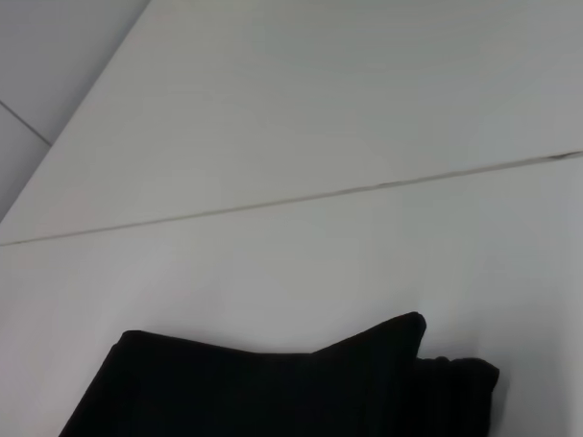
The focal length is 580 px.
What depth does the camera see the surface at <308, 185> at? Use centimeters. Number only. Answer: 44.4
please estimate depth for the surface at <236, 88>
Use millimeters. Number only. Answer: 624
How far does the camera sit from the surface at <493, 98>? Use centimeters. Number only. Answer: 38.8
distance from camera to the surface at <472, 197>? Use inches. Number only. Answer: 13.6
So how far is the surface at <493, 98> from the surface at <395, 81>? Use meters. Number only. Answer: 0.097
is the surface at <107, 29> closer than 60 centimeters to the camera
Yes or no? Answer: No.
